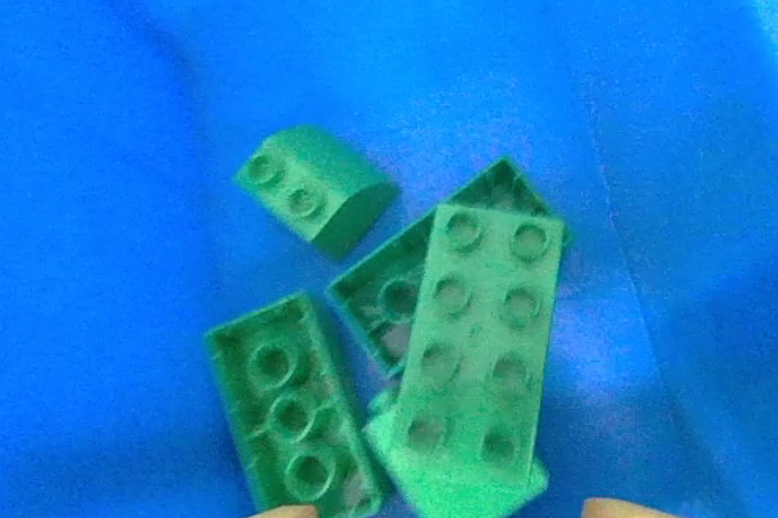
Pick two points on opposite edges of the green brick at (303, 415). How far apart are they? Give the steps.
True size ≈ 3.5 cm
Edges: (235, 441), (353, 397)
Size in pixels = sqrt((353 - 235)^2 + (441 - 397)^2) = 126 px
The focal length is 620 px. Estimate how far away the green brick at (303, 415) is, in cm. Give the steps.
Distance from the camera = focal length * true size / size in pixels = 620 * 3.5 / 126 = 17.2 cm
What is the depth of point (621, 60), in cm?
14.5
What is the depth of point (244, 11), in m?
0.21
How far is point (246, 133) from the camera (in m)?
0.21
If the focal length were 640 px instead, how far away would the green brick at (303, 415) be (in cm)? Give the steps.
Distance from the camera = focal length * true size / size in pixels = 640 * 3.5 / 126 = 17.8 cm
